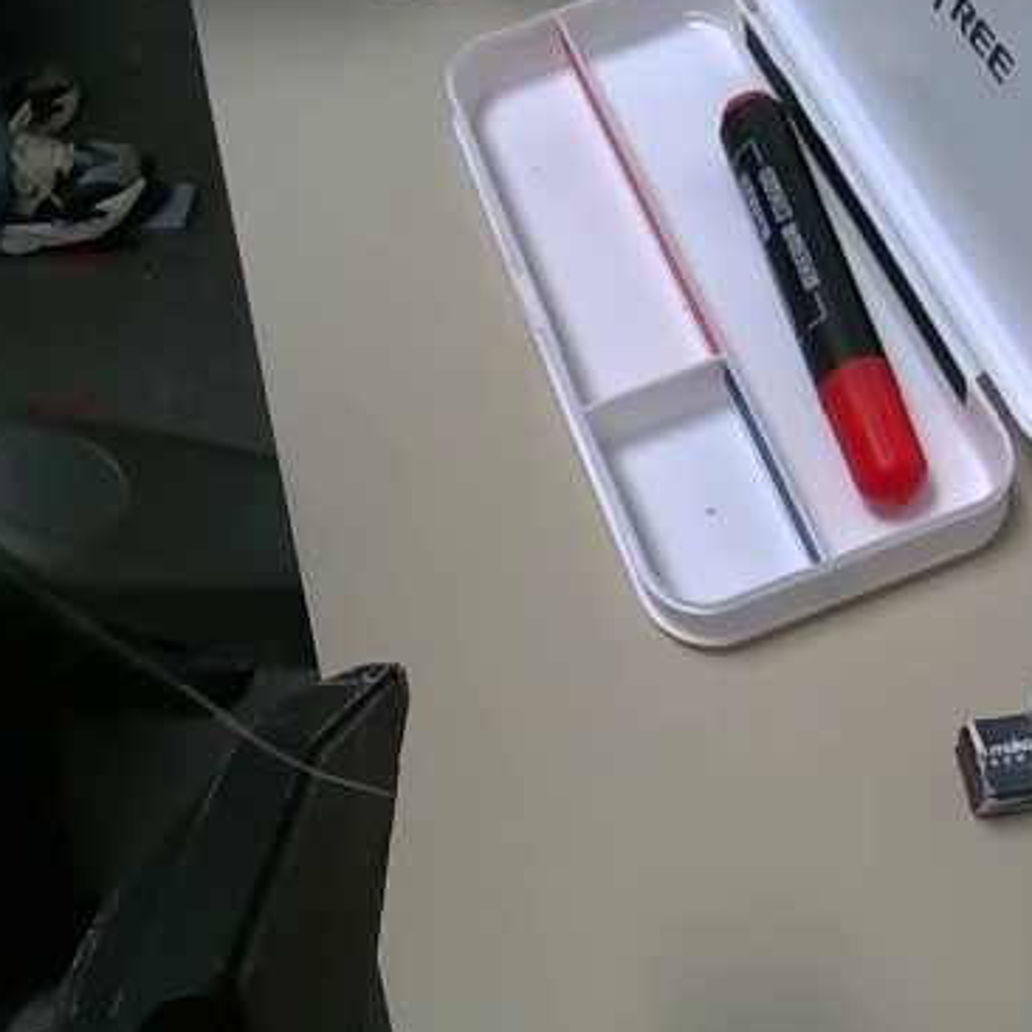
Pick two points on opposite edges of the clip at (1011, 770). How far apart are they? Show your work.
Real size: about 1.9 cm
Edges: (1001, 717), (1020, 811)
Size in the image = sqrt((1020 - 1001)^2 + (811 - 717)^2) = 96 px
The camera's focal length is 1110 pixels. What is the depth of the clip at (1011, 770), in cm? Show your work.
Distance = focal length * real size / size in the image = 1110 * 1.9 / 96 = 22.0 cm
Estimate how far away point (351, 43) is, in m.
0.340
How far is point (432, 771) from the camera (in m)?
0.240
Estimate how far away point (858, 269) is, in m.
0.273
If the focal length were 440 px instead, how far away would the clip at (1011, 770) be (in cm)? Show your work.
Distance = focal length * real size / size in the image = 440 * 1.9 / 96 = 8.7 cm
